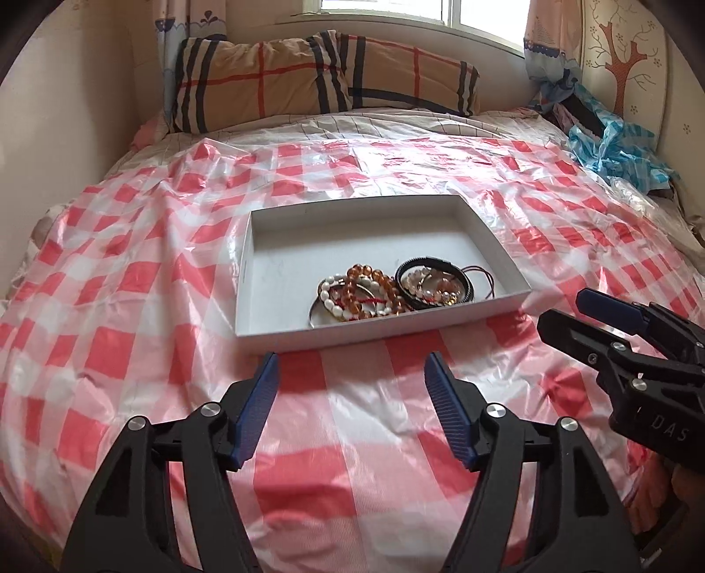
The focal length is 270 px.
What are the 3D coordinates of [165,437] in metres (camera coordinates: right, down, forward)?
(-0.060, 0.049, 0.062)

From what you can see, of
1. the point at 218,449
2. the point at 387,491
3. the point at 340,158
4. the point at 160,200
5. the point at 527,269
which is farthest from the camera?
the point at 340,158

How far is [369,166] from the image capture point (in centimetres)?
50.8

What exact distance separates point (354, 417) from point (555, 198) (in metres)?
0.58

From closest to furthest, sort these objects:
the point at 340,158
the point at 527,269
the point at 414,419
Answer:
the point at 414,419, the point at 527,269, the point at 340,158

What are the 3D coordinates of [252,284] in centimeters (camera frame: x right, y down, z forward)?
(-10.6, -0.3, 28.3)

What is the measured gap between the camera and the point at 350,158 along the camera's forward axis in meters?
0.54

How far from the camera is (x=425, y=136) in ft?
2.15

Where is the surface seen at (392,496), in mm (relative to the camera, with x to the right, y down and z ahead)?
(24, 121, 122)

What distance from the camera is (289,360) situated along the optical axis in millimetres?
223

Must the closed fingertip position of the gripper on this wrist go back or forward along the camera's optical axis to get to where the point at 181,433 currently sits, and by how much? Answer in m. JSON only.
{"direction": "back", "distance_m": 0.064}

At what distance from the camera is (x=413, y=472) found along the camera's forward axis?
5.61 inches

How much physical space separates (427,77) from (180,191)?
941mm

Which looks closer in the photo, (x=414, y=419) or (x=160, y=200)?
(x=414, y=419)

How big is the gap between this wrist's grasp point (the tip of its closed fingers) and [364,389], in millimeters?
89

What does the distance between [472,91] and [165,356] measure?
4.283 feet

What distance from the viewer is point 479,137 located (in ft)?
2.14

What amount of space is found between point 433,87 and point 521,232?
0.83m

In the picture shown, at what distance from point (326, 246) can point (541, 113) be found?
4.642 feet

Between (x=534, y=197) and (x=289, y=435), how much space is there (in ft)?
1.85

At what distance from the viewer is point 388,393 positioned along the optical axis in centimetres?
20.3

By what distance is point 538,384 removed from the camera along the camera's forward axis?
0.18 metres

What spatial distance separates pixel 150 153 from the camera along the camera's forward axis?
0.62 meters

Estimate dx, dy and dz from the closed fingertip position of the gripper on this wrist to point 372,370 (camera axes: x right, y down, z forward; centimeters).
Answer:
(1.9, 3.4, 8.8)

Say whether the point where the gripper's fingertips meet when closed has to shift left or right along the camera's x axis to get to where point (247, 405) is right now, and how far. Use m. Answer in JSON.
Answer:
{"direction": "left", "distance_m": 0.035}

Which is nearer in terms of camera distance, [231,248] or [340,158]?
[231,248]

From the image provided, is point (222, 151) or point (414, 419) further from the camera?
point (222, 151)
